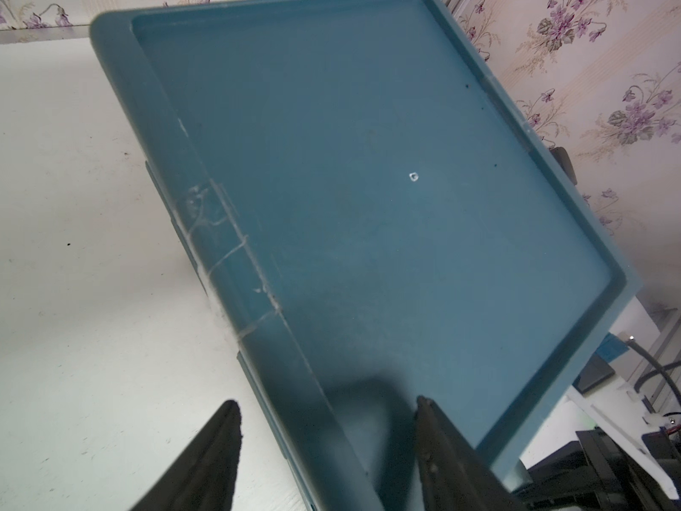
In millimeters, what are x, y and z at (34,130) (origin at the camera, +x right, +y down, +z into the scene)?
(-318, -121, 286)

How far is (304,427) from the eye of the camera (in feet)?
0.274

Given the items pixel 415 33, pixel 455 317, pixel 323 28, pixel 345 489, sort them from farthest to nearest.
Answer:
1. pixel 415 33
2. pixel 323 28
3. pixel 455 317
4. pixel 345 489

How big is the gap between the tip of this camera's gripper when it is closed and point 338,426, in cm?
1.1

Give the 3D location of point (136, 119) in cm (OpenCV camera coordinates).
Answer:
(-7.1, -4.4, 9.7)

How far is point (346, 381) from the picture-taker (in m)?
0.091

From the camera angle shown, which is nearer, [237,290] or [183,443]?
[237,290]

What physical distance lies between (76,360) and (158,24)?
0.269m

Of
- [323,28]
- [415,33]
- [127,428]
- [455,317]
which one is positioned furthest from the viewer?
[127,428]

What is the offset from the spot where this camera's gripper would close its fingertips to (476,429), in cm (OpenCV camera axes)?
(5.2, 0.9, 1.0)

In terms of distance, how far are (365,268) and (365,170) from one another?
0.042 m

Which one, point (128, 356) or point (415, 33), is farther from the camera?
point (128, 356)

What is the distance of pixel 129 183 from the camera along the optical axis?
30.2cm

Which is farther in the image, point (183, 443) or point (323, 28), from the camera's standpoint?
point (183, 443)

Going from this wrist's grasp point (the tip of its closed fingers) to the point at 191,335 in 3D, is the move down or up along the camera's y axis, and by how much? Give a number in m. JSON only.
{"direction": "down", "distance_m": 0.025}

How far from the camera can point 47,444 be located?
0.732 feet

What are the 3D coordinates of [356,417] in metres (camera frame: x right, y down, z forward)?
(0.005, 0.047, 0.089)

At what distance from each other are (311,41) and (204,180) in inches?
3.42

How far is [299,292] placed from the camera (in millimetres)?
96

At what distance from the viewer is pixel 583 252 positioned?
15.6 cm

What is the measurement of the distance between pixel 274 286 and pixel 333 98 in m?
0.086

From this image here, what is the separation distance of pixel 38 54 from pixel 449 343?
495mm

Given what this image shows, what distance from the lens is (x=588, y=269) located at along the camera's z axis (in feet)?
0.504

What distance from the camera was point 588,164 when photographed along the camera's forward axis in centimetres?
58.7

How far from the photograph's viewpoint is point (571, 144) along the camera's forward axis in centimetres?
59.5

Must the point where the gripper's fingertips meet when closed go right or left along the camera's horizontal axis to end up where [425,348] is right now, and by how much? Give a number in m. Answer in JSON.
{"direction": "right", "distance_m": 0.034}

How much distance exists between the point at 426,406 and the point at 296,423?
0.040 m
